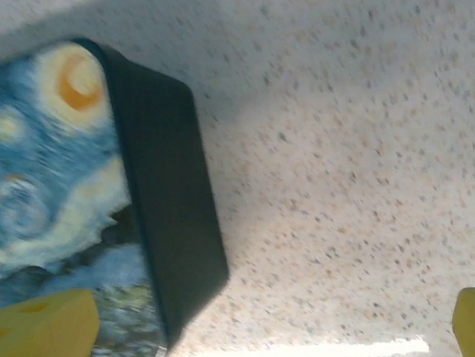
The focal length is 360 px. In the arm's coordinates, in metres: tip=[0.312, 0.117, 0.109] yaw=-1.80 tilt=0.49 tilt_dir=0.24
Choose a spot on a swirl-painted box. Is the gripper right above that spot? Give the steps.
Swirl-painted box: pixel (93, 192)
Spot straight below the gripper: (317, 232)
Offset right in the image ≈ -0.075 m
Offset up in the image ≈ 0.027 m
Image right, in the arm's axes = (cos(yaw), sin(yaw)) = (cos(-1.80), sin(-1.80)) = (-0.227, -0.974)
Image up, in the arm's axes = (-sin(yaw), cos(yaw)) = (0.974, -0.227)
Move = offset right × image right + offset up × image up = -0.075 × (-0.227, -0.974) + 0.027 × (0.974, -0.227) = (0.043, 0.067) m
Target = tip + move = (0.312, 0.117) + (0.043, 0.067) = (0.355, 0.184) m
Distance to move = √(0.043² + 0.067²) = 0.080 m
Lined up (within 0.02 m)? 0.080 ≥ 0.02, so no
